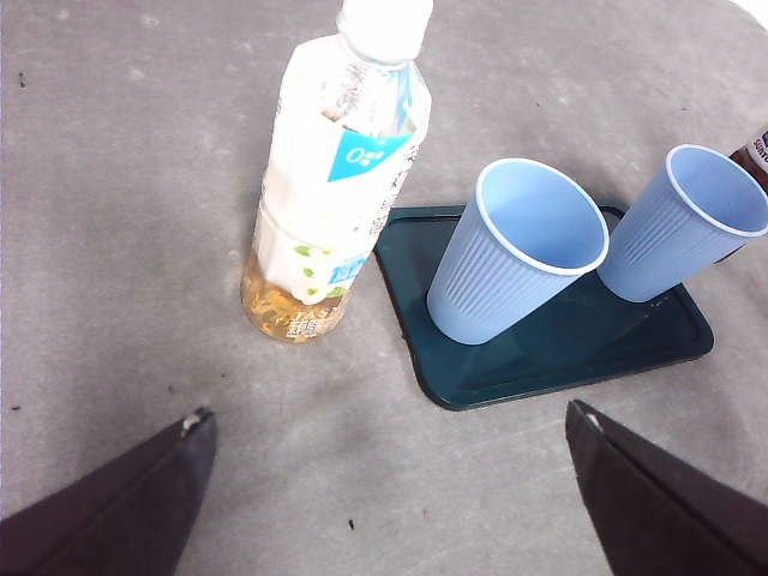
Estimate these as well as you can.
how far is the bottle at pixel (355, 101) from the camera along each axis (x right, y up, z backward)? give three numbers in cm. (-1.4, 6.9, -20.1)
